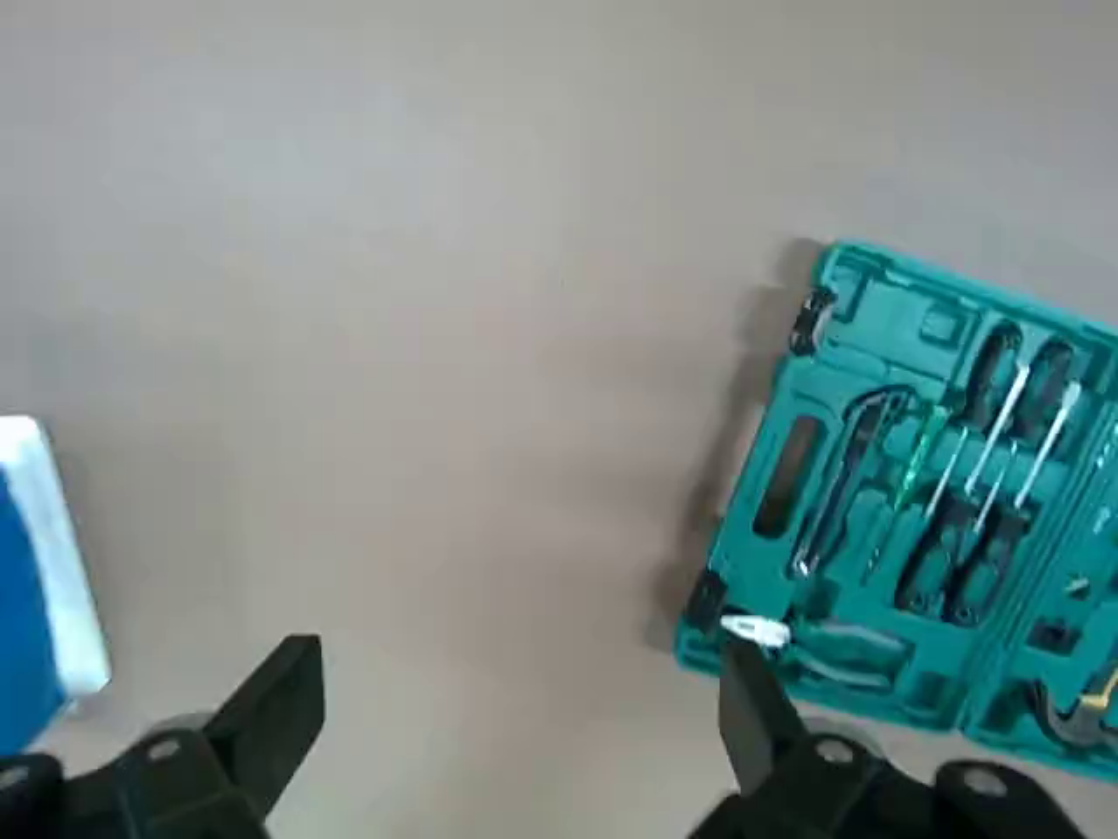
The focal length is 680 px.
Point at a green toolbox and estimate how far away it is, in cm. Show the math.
Location: (914, 549)
Opposite edges: (892, 720), (1011, 294)
Span in pixels = sqrt((1011 - 892)^2 + (720 - 294)^2) = 442 px
Physical span: about 36.1 cm
Distance = focal length * physical span / span in pixels = 680 * 36.1 / 442 = 55.5 cm
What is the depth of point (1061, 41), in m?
0.477
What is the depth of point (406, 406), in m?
0.530
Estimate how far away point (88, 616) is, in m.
0.558
